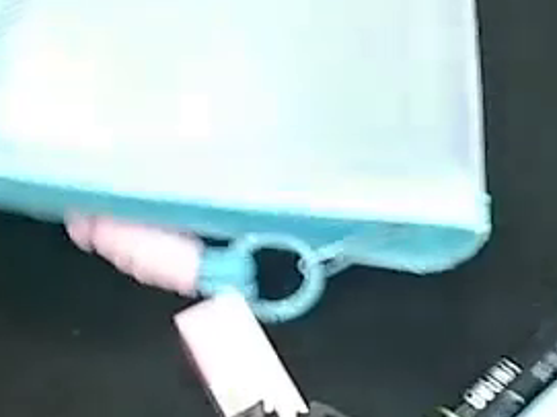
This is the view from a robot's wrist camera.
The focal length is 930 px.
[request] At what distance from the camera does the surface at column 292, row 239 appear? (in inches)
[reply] 8.6 in
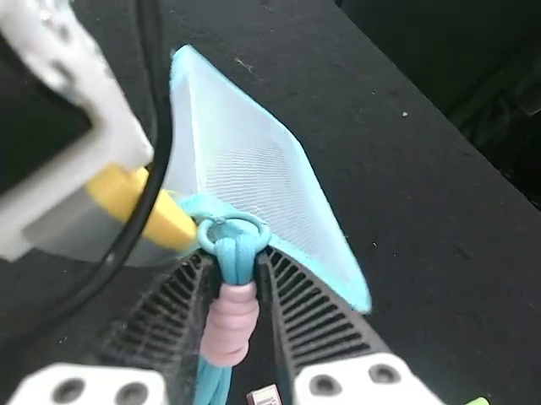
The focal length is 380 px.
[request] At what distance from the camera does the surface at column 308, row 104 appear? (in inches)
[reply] 15.2 in
